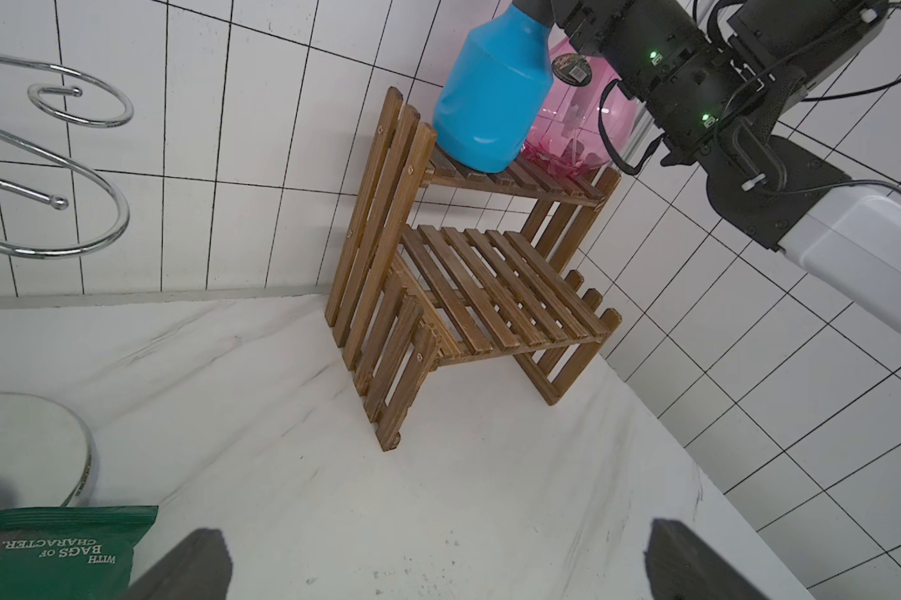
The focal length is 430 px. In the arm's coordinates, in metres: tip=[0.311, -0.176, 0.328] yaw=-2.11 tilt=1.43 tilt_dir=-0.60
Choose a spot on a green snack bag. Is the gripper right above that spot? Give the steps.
Green snack bag: pixel (49, 571)
Spot straight below the gripper: below the image
Error right in the image ≈ -0.143 m
Error up in the image ≈ 0.077 m
Image right, in the arm's axes = (cos(yaw), sin(yaw)) = (cos(-2.11), sin(-2.11)) = (-0.513, -0.858)
Image up, in the arm's axes = (-sin(yaw), cos(yaw)) = (0.858, -0.513)
Move = error right × image right + error up × image up = -0.143 × (-0.513, -0.858) + 0.077 × (0.858, -0.513) = (0.139, 0.083) m
New position = tip + move = (0.311, -0.176) + (0.139, 0.083) = (0.450, -0.093) m
Distance to move = √(0.139² + 0.083²) = 0.162 m
Lined up (within 0.02 m)? 0.162 ≥ 0.02, so no
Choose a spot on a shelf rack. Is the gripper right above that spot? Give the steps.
Shelf rack: pixel (489, 290)
Spot straight below the gripper: below the image
Error right in the image ≈ 0.150 m
Error up in the image ≈ 0.365 m
Image right, in the arm's axes = (cos(yaw), sin(yaw)) = (cos(-2.11), sin(-2.11)) = (-0.513, -0.858)
Image up, in the arm's axes = (-sin(yaw), cos(yaw)) = (0.858, -0.513)
Move = error right × image right + error up × image up = 0.150 × (-0.513, -0.858) + 0.365 × (0.858, -0.513) = (0.236, -0.316) m
New position = tip + move = (0.311, -0.176) + (0.236, -0.316) = (0.547, -0.492) m
Distance to move = √(0.236² + (-0.316)²) = 0.394 m
Lined up (within 0.02 m)? 0.394 ≥ 0.02, so no
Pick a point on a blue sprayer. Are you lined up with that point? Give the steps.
Blue sprayer: pixel (491, 91)
Spot straight below the gripper: below the image
Error right in the image ≈ 0.057 m
Error up in the image ≈ 0.363 m
Image right, in the arm's axes = (cos(yaw), sin(yaw)) = (cos(-2.11), sin(-2.11)) = (-0.513, -0.858)
Image up, in the arm's axes = (-sin(yaw), cos(yaw)) = (0.858, -0.513)
Move = error right × image right + error up × image up = 0.057 × (-0.513, -0.858) + 0.363 × (0.858, -0.513) = (0.282, -0.235) m
New position = tip + move = (0.311, -0.176) + (0.282, -0.235) = (0.593, -0.411) m
Distance to move = √(0.282² + (-0.235)²) = 0.367 m
Lined up (within 0.02 m)? 0.367 ≥ 0.02, so no
